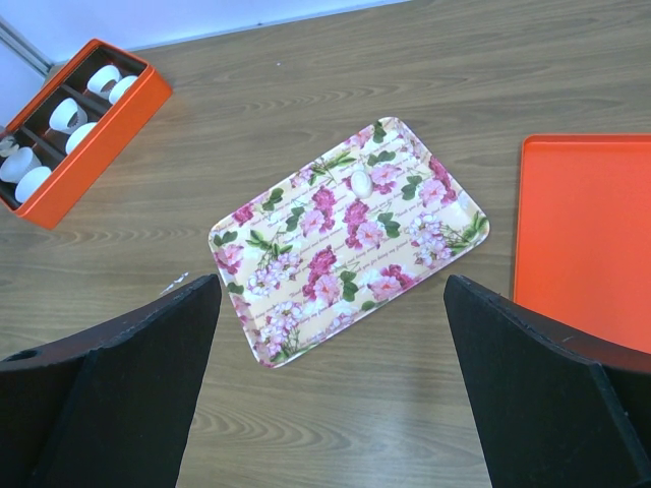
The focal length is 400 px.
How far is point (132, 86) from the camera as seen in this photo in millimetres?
634

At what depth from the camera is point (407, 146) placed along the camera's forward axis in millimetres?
503

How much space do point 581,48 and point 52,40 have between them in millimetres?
975

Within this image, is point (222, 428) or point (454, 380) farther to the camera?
point (222, 428)

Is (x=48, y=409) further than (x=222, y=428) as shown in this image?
No

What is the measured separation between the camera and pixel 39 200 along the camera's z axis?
1.984 feet

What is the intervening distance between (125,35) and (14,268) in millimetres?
494

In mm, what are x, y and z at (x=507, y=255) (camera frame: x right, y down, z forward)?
(188, 9, 420)

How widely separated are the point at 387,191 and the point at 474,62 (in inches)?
8.81

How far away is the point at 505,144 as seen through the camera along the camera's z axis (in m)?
0.470

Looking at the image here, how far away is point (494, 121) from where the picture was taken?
0.486 metres

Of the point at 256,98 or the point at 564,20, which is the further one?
the point at 256,98

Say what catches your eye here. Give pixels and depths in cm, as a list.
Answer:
- flowered tray (336, 254): 47.2 cm

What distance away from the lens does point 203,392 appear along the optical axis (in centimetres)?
45.9

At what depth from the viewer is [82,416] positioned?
71mm

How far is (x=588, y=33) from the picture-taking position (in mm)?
498

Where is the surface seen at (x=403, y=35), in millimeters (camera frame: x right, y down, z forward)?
(109, -316, 587)

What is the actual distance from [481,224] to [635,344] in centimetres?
17.6
